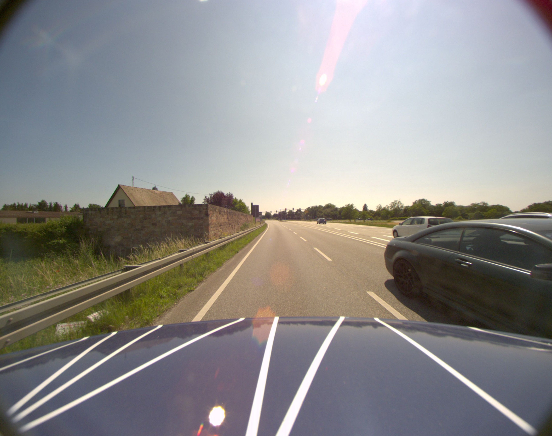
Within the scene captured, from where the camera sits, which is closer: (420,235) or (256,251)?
(420,235)

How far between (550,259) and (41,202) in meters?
93.6

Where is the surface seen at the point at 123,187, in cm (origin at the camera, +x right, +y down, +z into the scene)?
(-2475, -534, 3130)

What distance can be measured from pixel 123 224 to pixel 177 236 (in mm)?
3985

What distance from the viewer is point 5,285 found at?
7.08 m

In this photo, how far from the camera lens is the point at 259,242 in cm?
1366

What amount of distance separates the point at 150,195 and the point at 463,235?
1607 inches

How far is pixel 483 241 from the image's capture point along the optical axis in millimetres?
2910

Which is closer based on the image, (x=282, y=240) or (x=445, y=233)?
(x=445, y=233)

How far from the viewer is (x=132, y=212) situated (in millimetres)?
10933

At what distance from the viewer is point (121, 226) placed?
11227 millimetres

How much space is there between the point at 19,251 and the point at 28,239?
3.03m

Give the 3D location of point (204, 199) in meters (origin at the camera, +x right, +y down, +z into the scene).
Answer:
(-12.97, -3.69, 34.53)

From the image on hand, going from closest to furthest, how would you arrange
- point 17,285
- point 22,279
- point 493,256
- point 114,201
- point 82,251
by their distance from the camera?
point 493,256, point 17,285, point 22,279, point 82,251, point 114,201

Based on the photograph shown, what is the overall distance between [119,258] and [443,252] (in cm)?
1452

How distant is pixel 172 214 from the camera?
10.1 meters

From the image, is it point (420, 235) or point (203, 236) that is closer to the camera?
point (420, 235)

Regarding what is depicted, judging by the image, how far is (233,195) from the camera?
3701 cm

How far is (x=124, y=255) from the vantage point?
11237 mm

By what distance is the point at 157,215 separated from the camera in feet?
34.2

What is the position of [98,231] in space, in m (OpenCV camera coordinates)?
(-10.81, 0.69, 11.76)

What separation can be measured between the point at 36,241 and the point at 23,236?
7.65ft

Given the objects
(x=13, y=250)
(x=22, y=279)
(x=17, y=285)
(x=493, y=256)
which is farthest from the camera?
(x=13, y=250)
